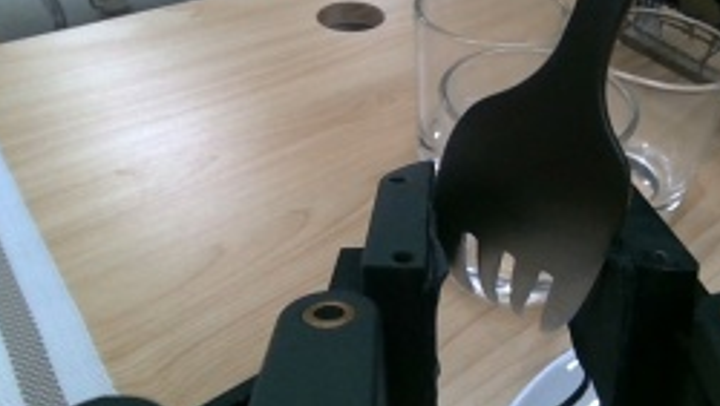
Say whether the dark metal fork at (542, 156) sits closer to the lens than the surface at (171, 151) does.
Yes

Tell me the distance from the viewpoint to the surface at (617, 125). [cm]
Somewhere near 21.8 centimeters.

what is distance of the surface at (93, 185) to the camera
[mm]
It's roughly 321 millimeters from the lens.

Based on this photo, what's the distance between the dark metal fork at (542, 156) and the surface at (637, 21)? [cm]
I get 24.2 centimeters.

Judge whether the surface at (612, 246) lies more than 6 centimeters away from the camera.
Yes

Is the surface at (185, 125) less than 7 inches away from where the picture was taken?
No

